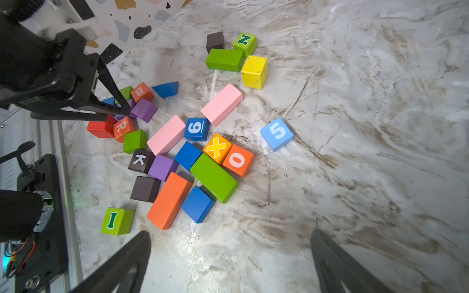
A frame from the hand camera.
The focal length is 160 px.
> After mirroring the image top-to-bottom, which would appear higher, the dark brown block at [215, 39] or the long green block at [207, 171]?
the long green block
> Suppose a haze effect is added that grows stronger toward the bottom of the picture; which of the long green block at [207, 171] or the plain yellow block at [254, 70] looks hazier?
the long green block
